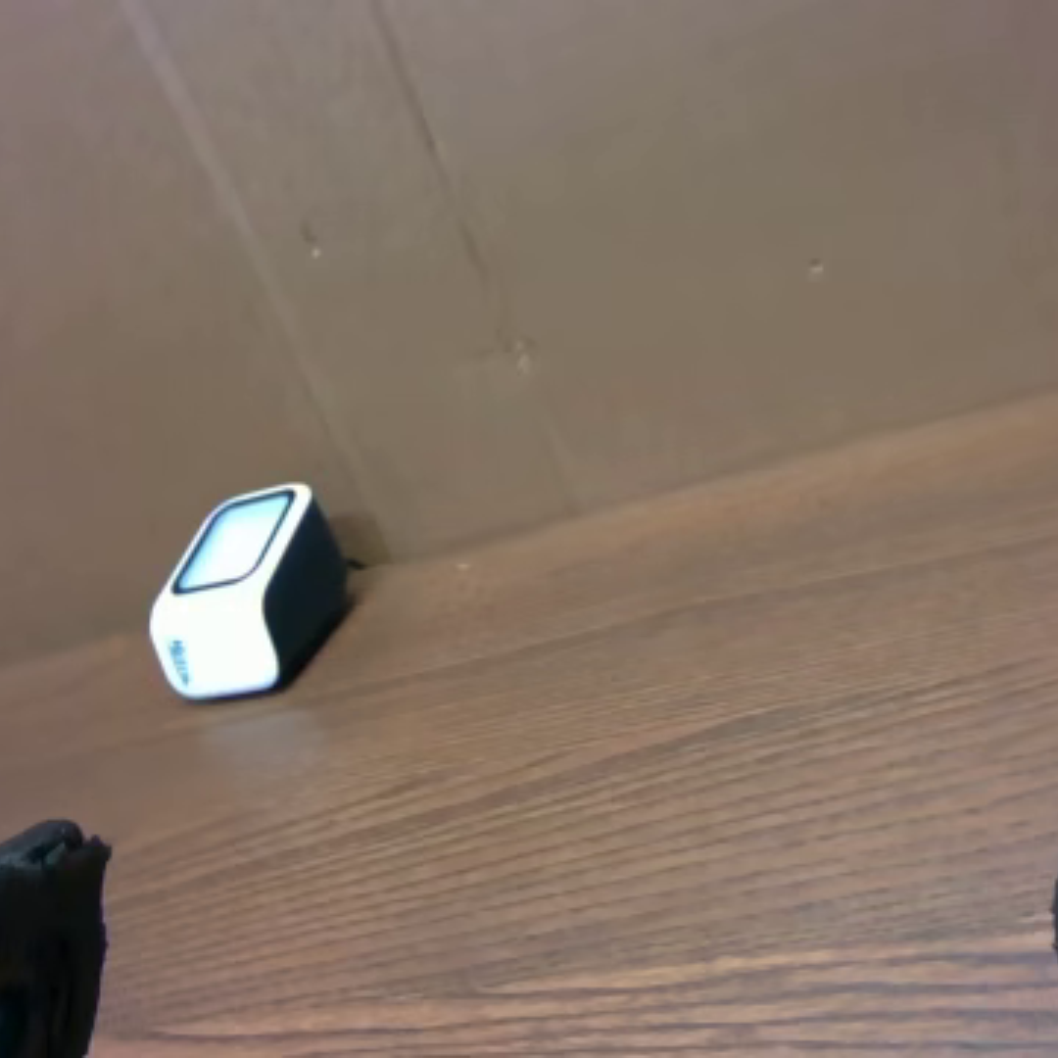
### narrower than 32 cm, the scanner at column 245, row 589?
yes

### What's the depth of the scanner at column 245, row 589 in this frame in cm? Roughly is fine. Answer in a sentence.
I'd say 57 cm.

